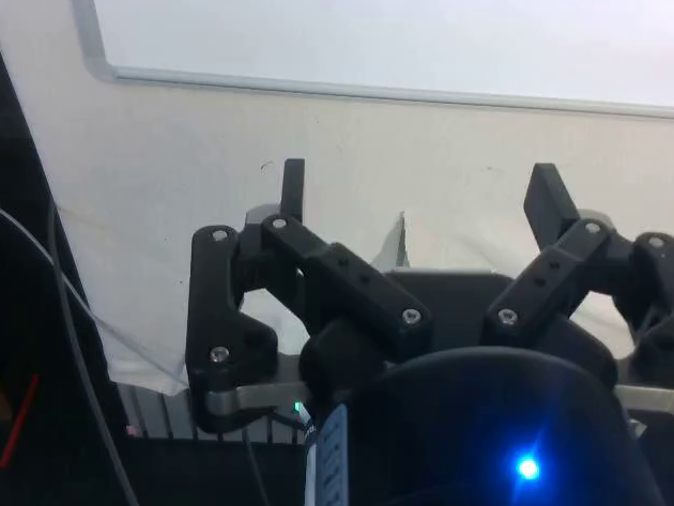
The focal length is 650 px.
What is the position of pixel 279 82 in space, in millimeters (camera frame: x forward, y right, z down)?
(580, -51, -151)

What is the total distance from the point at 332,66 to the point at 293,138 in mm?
86

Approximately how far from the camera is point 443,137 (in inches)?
24.33

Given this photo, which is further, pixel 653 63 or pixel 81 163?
pixel 81 163

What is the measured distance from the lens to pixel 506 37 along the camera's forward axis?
21.36 inches

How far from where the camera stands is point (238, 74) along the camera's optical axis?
1.884 ft

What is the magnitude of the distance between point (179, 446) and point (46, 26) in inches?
27.17

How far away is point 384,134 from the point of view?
61.8 cm

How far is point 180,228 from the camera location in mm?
720

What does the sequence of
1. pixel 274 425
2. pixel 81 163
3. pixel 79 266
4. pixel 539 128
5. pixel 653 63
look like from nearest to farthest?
1. pixel 653 63
2. pixel 539 128
3. pixel 81 163
4. pixel 79 266
5. pixel 274 425

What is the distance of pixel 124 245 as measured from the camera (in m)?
0.744

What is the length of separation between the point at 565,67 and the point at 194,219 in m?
0.399

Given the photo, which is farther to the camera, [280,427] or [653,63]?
[280,427]

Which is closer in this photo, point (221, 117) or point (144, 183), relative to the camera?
point (221, 117)

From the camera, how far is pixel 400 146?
0.626 m

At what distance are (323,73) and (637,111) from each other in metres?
0.283

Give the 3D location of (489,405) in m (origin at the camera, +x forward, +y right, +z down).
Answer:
(0.108, 0.025, 0.026)

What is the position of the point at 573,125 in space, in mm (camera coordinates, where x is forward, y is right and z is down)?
(604, 218, -117)

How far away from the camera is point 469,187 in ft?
2.167

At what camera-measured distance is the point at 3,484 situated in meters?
0.974

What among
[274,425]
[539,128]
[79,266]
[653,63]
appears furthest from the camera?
[274,425]

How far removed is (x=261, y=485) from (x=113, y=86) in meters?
0.657

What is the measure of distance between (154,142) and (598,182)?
0.438 metres
